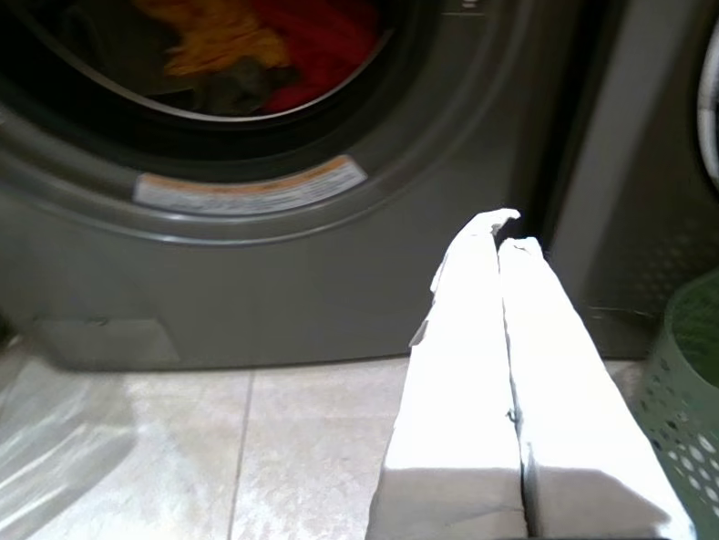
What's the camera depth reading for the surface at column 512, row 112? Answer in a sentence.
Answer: From where the picture was taken, the surface at column 512, row 112 is about 571 millimetres away.
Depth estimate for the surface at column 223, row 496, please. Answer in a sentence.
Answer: Along the camera's viewing axis, the surface at column 223, row 496 is 806 millimetres out.
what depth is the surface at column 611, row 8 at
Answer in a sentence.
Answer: The distance from the camera to the surface at column 611, row 8 is 504 millimetres.
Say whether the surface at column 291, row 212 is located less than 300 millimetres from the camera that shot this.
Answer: no
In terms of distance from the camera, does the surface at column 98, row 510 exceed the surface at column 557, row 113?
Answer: yes
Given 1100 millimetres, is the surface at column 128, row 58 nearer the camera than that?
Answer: yes
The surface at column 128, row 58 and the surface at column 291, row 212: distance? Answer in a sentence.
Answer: The straight-line distance between the surface at column 128, row 58 and the surface at column 291, row 212 is 314 millimetres.
